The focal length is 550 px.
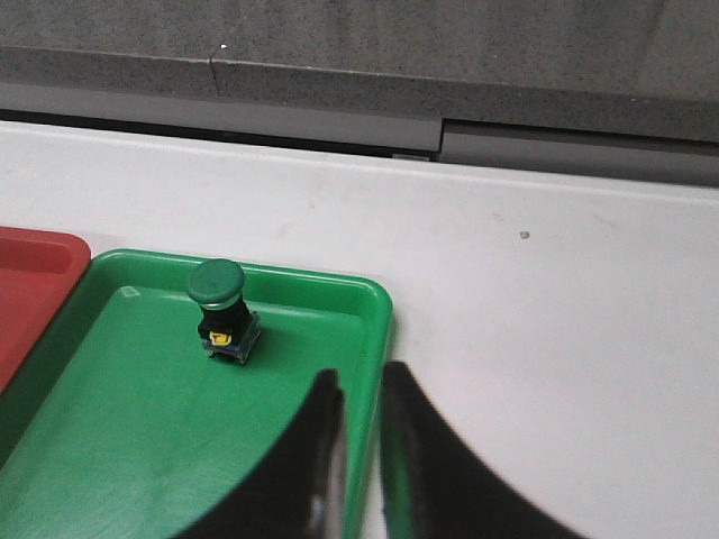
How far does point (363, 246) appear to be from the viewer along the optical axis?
491mm

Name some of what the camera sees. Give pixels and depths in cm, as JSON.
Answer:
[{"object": "red tray", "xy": [28, 292], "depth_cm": 46.2}, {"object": "green button", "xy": [223, 313], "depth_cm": 37.2}]

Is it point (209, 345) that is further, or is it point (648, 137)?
point (648, 137)

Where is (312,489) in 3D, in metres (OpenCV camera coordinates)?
(-0.006, 0.032, 0.077)

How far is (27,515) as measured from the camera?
0.336 meters

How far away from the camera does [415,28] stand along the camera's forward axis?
56.5cm

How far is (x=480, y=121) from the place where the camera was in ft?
1.839

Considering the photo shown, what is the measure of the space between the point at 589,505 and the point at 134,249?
0.449 meters

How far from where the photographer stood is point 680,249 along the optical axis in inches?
18.97

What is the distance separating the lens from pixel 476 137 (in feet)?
1.811

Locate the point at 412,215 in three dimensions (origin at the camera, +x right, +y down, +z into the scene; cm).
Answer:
(5.3, -3.9, 51.9)

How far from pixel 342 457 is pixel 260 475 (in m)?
0.022

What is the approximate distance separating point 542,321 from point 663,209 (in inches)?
7.38

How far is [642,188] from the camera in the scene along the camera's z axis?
53.6cm

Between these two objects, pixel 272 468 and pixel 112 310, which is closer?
pixel 272 468

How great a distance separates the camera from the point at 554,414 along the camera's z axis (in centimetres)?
37.9

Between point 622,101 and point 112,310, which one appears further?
point 622,101

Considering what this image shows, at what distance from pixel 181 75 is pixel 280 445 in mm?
525
